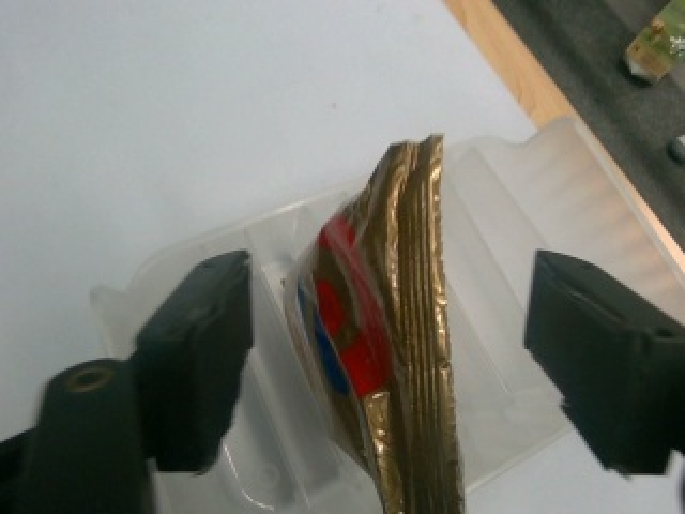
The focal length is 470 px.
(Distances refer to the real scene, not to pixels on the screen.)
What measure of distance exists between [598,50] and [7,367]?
4.730 feet

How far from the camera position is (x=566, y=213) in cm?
24.5

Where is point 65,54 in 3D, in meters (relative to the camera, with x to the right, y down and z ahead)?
(-0.182, -0.133, 0.306)

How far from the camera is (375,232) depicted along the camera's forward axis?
9.2 cm

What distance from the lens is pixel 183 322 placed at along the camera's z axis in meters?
0.07

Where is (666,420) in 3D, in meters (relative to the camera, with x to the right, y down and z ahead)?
(0.049, 0.025, 0.069)

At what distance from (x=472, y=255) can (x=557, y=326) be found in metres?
0.21

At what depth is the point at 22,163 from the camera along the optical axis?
279mm

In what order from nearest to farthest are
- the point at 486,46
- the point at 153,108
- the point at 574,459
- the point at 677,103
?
the point at 574,459, the point at 153,108, the point at 486,46, the point at 677,103

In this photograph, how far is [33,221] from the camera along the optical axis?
10.57 inches

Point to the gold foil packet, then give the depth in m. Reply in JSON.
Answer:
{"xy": [390, 333], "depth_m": 0.088}

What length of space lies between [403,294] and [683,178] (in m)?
1.35

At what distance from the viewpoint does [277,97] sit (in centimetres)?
31.9

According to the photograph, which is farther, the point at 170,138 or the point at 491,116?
the point at 491,116

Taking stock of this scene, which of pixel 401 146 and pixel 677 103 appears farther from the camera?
pixel 677 103

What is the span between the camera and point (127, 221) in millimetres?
276

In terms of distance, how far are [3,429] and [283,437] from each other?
5.47 inches

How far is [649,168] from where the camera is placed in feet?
3.69
